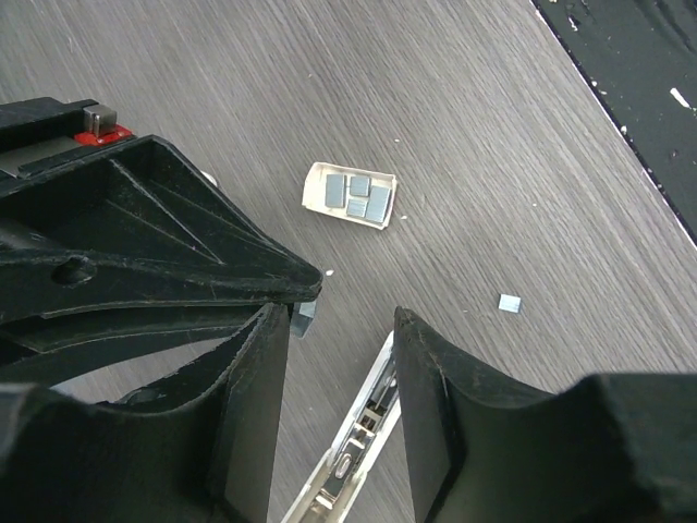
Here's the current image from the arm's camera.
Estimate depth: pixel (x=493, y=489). 5.8cm
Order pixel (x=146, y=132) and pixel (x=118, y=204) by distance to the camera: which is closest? pixel (x=118, y=204)
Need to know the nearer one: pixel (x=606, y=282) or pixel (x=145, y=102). pixel (x=606, y=282)
